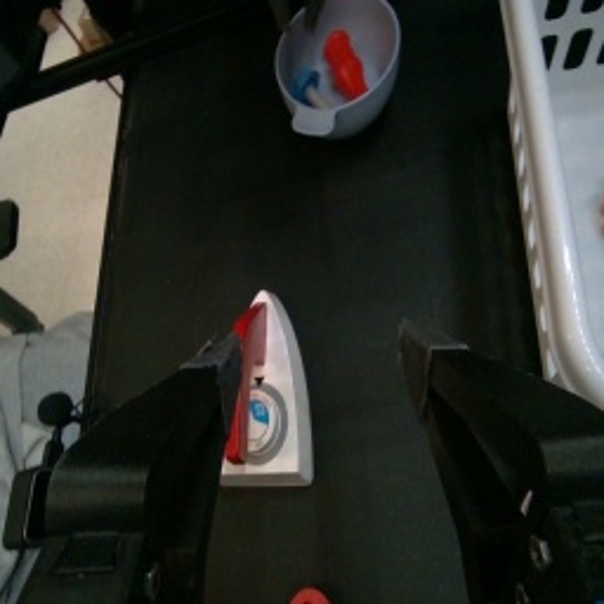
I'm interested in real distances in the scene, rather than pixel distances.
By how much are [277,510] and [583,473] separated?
0.23m

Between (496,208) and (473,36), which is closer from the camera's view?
(496,208)

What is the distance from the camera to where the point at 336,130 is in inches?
13.76

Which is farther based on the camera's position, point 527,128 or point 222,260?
point 222,260

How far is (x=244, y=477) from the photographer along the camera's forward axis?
26.5 cm

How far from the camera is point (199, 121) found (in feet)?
1.44

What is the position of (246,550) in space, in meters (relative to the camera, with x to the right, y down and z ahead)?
(-0.042, 0.137, 0.269)

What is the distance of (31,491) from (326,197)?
30.3cm

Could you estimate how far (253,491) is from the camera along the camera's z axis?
282 mm

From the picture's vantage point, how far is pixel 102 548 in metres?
0.07

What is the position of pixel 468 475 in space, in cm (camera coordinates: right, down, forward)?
(4.9, 3.9, 10.9)

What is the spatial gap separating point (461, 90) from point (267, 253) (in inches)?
9.25

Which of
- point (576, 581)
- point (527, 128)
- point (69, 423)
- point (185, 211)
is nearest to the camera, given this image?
point (576, 581)

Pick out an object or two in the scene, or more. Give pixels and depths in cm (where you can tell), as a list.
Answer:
- white-and-red iron (265, 406): 26.1 cm
- bowl (338, 71)

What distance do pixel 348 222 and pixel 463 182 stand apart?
10.9cm

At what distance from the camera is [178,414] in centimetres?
8.8

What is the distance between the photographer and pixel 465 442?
115 mm

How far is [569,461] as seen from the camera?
71mm
